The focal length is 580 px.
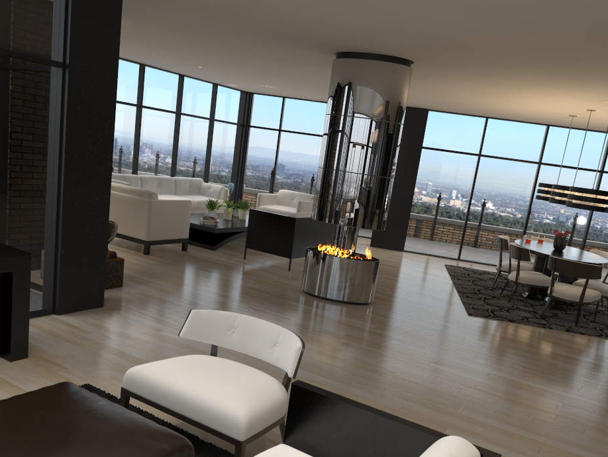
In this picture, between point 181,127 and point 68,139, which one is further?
point 181,127

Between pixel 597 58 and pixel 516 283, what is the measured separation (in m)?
3.58

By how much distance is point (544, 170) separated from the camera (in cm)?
1113

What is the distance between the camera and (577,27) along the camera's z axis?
4.30 metres

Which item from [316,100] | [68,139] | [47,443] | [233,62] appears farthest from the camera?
[316,100]

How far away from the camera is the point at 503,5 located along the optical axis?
403 centimetres

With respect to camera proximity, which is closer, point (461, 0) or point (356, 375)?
point (461, 0)

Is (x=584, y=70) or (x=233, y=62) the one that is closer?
(x=584, y=70)

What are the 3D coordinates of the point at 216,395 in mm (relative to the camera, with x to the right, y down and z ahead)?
(-422, 800, 2740)

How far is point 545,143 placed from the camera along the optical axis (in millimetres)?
11030

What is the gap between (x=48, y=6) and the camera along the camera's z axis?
4.58 meters

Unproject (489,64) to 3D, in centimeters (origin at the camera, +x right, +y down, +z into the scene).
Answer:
(186, -163, 608)

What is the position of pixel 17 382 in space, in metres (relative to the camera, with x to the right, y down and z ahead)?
(-1.79, 0.96, 3.56)

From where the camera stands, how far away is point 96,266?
520 centimetres

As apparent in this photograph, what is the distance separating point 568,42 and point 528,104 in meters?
4.09

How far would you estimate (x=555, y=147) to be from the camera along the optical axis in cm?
1106

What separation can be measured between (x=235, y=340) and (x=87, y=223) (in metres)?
2.38

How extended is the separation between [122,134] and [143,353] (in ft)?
22.5

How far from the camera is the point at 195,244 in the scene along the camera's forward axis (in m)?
9.07

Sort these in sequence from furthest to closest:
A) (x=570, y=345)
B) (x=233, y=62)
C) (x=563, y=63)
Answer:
(x=233, y=62) > (x=570, y=345) > (x=563, y=63)

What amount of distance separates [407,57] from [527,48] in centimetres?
145

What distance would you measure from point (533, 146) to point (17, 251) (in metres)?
9.67

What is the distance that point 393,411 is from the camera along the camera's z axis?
12.8ft
